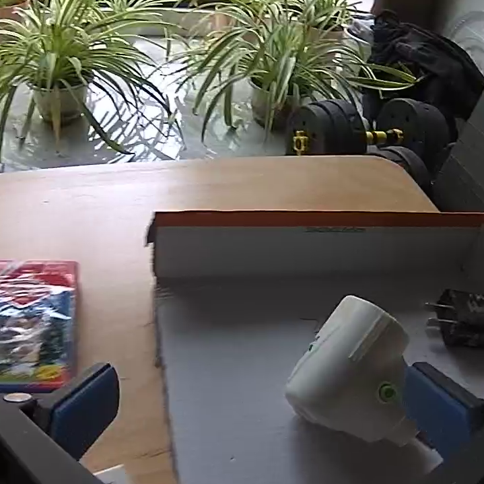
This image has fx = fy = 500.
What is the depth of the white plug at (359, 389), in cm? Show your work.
Actual size: about 5.5 cm
Edges: (340, 430), (395, 319)
Apparent size = sqrt((395 - 340)^2 + (430 - 319)^2) = 124 px
Depth = focal length * actual size / apparent size = 500 * 5.5 / 124 = 22.2 cm
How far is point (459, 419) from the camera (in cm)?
10.3
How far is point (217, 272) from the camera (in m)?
0.295
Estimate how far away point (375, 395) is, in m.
0.211
